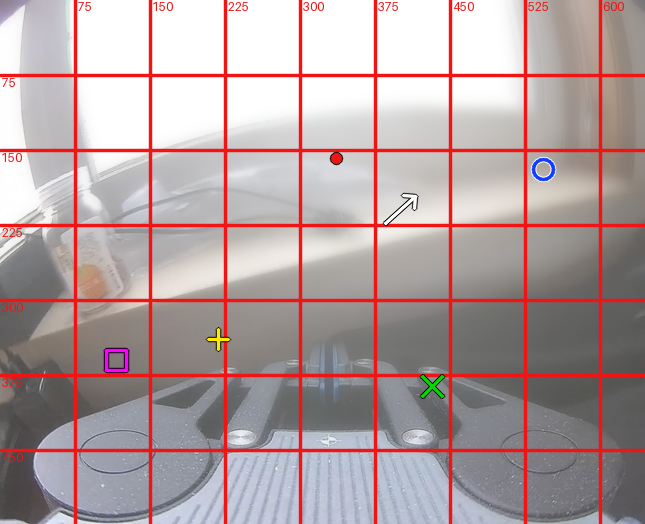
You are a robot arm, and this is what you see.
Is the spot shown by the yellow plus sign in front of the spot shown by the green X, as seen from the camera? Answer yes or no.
no
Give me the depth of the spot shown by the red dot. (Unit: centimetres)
27.0 centimeters
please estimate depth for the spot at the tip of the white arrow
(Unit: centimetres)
23.7 centimeters
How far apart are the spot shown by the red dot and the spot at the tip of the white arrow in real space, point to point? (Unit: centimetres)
8.5 centimeters
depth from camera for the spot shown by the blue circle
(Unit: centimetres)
31.0 centimeters
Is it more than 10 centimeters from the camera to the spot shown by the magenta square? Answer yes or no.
yes
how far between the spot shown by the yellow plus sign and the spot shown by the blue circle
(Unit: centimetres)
42.1 centimeters
